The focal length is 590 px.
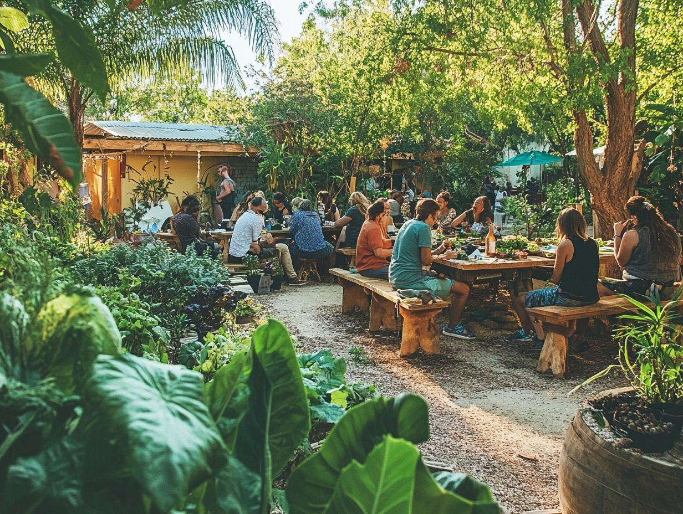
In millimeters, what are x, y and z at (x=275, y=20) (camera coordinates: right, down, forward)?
(-1219, -4389, 10977)

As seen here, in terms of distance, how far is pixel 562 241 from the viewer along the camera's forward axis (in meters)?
5.61

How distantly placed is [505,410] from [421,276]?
2.02 metres

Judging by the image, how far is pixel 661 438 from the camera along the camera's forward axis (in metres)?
2.49

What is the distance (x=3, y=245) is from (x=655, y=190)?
12017 millimetres

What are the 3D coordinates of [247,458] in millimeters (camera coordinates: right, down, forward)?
(-200, 430, 1260)

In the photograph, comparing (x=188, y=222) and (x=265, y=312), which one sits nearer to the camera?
(x=265, y=312)

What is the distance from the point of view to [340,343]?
22.0 ft

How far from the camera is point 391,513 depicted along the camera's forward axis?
105cm

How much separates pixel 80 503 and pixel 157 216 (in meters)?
15.7

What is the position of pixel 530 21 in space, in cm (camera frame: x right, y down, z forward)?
(276, -344, 866)

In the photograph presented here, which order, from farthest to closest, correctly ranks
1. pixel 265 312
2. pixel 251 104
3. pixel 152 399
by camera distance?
pixel 251 104, pixel 265 312, pixel 152 399

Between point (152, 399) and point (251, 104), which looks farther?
point (251, 104)

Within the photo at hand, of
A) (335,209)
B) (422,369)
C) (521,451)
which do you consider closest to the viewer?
(521,451)

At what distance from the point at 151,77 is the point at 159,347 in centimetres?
920

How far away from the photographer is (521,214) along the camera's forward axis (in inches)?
551

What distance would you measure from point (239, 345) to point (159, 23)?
26.3ft

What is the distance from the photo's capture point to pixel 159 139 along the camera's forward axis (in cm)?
1498

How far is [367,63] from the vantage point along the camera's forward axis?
1030 centimetres

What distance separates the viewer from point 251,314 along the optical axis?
605cm

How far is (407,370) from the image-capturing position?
18.8ft

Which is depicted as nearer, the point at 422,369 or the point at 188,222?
the point at 422,369

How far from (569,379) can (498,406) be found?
104 cm
